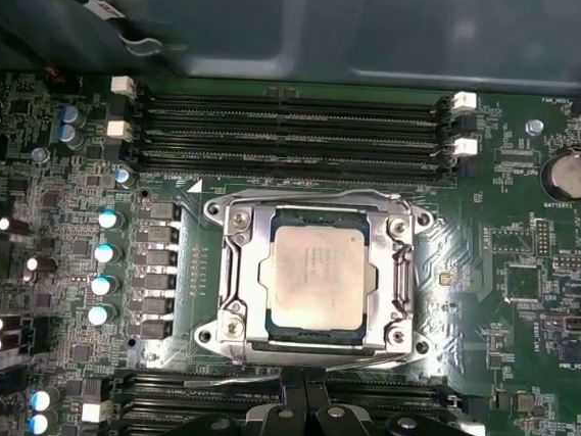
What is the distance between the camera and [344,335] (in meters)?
0.169

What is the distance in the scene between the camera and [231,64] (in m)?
0.187

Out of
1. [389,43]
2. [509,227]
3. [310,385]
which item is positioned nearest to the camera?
[310,385]

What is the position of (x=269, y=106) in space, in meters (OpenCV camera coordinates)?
(-0.010, -0.051, 0.186)

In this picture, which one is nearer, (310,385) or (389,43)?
(310,385)

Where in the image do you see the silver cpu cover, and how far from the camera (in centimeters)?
(236, 272), 17.3 centimeters

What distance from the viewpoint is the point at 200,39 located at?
0.554 feet

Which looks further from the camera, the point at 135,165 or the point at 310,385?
the point at 135,165

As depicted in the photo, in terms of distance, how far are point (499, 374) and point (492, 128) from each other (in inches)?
4.37

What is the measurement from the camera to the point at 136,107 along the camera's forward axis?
174 millimetres

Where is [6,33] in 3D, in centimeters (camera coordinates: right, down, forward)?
(-10.7, -7.0, 15.0)

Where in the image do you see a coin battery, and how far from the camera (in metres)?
(572, 174), 0.184 metres

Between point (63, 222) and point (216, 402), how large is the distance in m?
0.105

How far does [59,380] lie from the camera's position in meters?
0.168

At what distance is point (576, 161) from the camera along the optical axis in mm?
185

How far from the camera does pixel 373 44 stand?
165 millimetres

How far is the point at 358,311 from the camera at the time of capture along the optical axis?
0.169m

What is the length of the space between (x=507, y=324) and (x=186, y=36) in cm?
18.5

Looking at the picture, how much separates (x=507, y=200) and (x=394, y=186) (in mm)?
52
